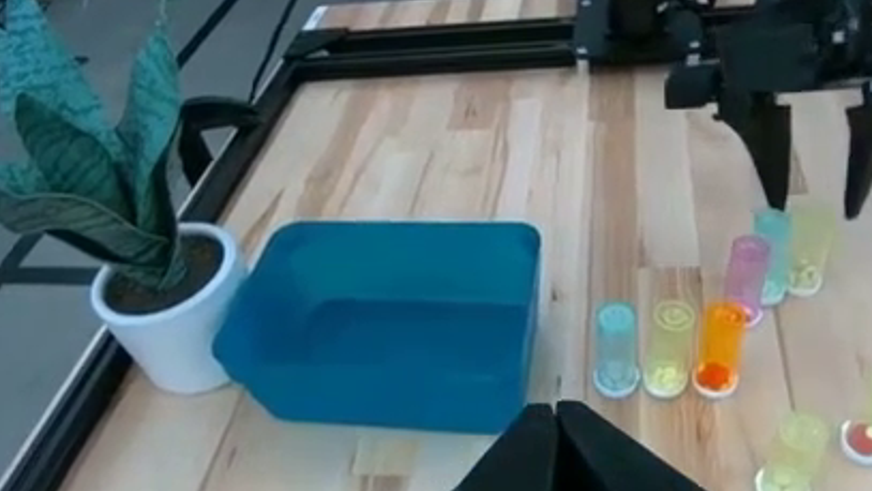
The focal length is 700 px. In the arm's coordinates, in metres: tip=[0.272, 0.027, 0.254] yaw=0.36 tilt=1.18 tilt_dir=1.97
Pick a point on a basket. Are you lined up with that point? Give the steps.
Basket: pixel (380, 318)
Going straight down, the gripper lands: below the picture
Error right in the picture ≈ -0.120 m
Error up in the picture ≈ 0.291 m
Picture right, in the arm's axes = (cos(yaw), sin(yaw)) = (cos(0.36), sin(0.36)) = (0.936, 0.352)
Picture up, in the arm's axes = (-sin(yaw), cos(yaw)) = (-0.352, 0.936)
Move = error right · picture right + error up · picture up = -0.120 · (0.936, 0.352) + 0.291 · (-0.352, 0.936) = (-0.215, 0.230) m
Target = tip + move = (0.272, 0.027) + (-0.215, 0.230) = (0.057, 0.257) m
Distance to move = √((-0.215)² + 0.230²) = 0.315 m
Lined up (within 0.02 m)? 0.315 ≥ 0.02, so no
